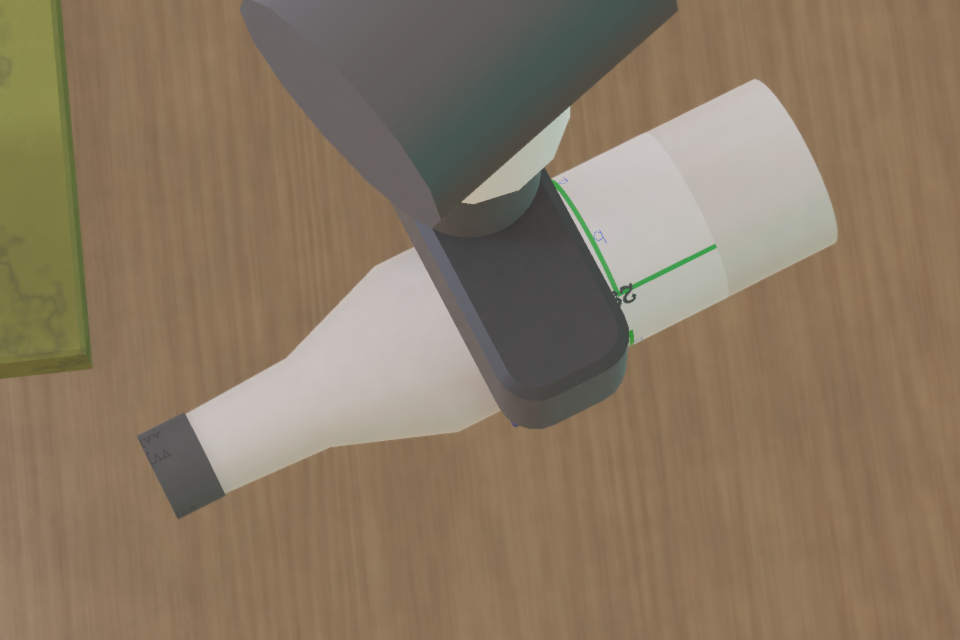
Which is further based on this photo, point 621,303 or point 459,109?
point 621,303

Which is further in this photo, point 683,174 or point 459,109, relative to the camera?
point 683,174

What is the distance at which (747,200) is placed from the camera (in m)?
1.069

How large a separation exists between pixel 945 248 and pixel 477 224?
53.70 inches

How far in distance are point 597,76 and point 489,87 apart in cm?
3.5

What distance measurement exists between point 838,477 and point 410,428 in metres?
1.162

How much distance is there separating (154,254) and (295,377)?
3.885 ft

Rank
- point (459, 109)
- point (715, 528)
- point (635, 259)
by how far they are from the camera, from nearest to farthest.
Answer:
point (459, 109) < point (635, 259) < point (715, 528)

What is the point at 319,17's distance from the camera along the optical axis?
77.5 centimetres

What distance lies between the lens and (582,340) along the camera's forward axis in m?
0.923

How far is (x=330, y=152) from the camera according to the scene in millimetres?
2260

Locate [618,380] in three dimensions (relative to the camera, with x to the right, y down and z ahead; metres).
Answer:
(0.039, 0.017, 0.949)

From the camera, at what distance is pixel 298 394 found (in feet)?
3.500

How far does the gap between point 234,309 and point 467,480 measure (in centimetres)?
19.3

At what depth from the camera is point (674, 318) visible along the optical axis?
42.69 inches

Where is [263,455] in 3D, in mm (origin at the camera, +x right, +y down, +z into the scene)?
(-69, 43, 1068)

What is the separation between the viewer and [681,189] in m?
1.067

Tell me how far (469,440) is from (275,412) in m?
1.146

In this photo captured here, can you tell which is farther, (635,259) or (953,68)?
(953,68)

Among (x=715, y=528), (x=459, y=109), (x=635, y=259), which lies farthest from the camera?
(x=715, y=528)

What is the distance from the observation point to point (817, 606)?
7.161 ft

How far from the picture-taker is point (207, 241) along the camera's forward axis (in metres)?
2.243

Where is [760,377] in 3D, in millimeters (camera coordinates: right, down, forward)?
(185, 38, 2221)
